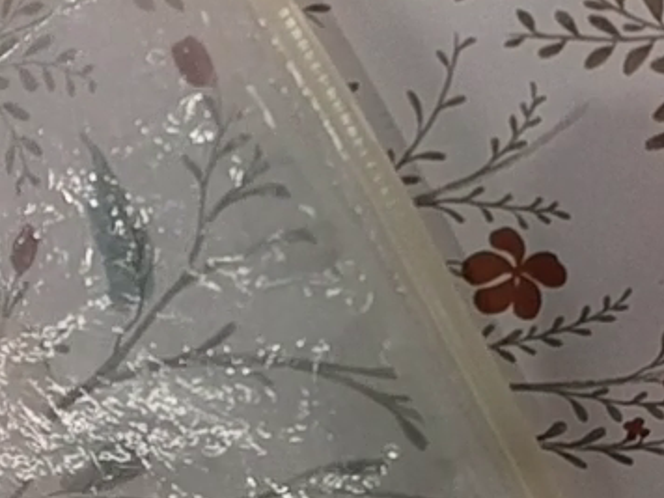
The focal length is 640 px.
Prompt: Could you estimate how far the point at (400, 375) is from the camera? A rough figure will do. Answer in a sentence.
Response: I'd say 100 mm.

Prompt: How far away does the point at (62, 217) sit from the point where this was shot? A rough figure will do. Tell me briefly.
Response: Close to 115 mm.

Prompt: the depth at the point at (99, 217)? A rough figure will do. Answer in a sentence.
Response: The depth is 113 mm.

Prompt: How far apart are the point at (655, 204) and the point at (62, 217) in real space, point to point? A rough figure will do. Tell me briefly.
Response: Approximately 104 mm.

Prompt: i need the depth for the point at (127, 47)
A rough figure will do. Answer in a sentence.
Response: The point at (127, 47) sits about 108 mm away.

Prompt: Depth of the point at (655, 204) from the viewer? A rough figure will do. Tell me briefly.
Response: Maybe 87 mm.

